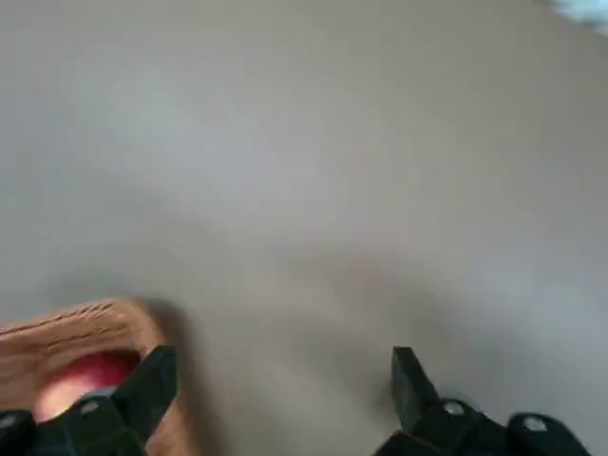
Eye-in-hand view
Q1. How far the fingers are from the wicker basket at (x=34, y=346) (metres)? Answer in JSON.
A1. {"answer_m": 0.366}

